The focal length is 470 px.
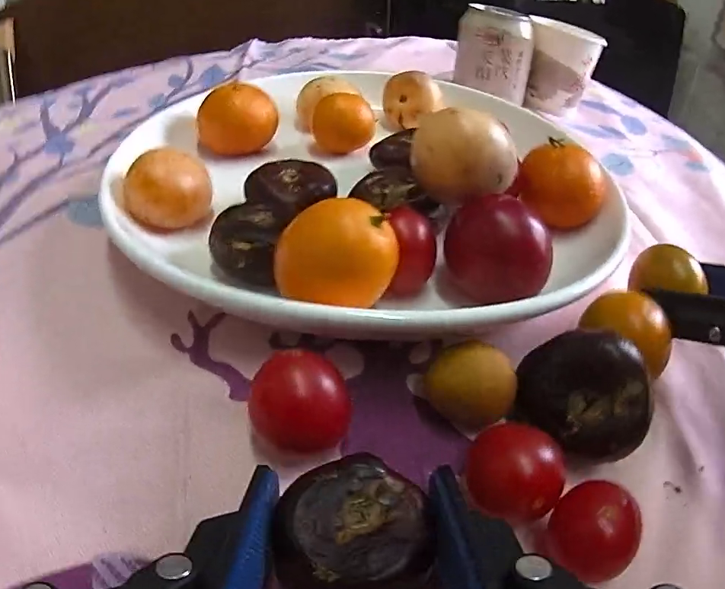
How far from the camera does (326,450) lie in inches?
5.28

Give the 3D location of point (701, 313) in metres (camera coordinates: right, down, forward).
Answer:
(0.123, 0.002, 0.138)

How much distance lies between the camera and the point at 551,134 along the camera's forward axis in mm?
267

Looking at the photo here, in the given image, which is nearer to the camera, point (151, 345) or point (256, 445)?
point (256, 445)

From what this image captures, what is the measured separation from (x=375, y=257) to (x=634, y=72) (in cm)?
146.4

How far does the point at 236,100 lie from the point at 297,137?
0.053m

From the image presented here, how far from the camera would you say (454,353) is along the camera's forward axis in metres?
0.139

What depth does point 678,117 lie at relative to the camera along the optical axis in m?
1.258

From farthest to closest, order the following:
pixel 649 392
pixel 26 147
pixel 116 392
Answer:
pixel 26 147 > pixel 116 392 > pixel 649 392

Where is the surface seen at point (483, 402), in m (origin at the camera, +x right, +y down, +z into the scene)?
(0.036, 0.032, 0.134)

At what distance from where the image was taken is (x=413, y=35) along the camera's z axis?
979 millimetres

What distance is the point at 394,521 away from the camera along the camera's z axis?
0.327 ft

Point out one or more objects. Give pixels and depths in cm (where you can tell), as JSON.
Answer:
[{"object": "small yellow fruit", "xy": [469, 381], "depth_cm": 13.4}, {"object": "white plate", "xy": [175, 259]}, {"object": "dark purple fruit", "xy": [355, 533], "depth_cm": 9.8}]

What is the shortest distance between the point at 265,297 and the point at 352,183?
131 millimetres

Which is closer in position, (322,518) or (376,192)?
(322,518)

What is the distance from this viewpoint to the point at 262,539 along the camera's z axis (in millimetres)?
93

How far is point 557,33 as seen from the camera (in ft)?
1.089

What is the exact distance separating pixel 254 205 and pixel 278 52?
374 millimetres
